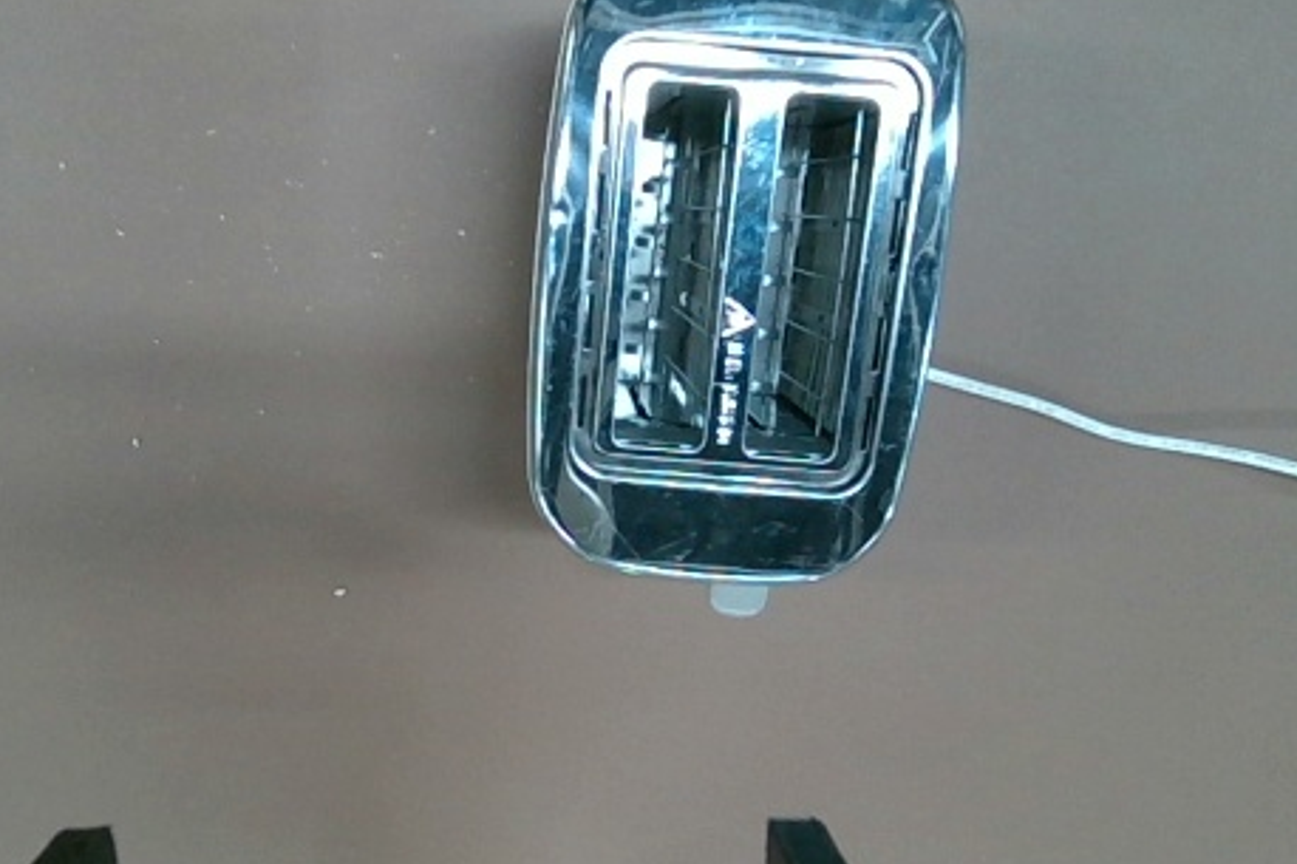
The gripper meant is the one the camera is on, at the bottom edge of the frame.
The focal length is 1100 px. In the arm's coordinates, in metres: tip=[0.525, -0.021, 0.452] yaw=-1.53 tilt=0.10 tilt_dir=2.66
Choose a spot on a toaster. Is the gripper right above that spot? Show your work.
Toaster: pixel (743, 327)
Spot straight below the gripper: (529, 386)
Error right in the picture ~ 0.087 m
Error up in the picture ~ 0.050 m
Picture right, in the arm's axes = (cos(yaw), sin(yaw)) = (cos(-1.53), sin(-1.53)) = (0.041, -0.999)
Picture up, in the arm's axes = (-sin(yaw), cos(yaw)) = (0.999, 0.041)
Move = error right * picture right + error up * picture up = 0.087 * (0.041, -0.999) + 0.050 * (0.999, 0.041) = (0.054, -0.085) m
Goal = tip + move = (0.525, -0.021) + (0.054, -0.085) = (0.579, -0.106) m
Distance to move = sqrt(0.054**2 + (-0.085)**2) = 0.101 m
Lined up (within 0.02 m)? 0.101 >= 0.02, so no
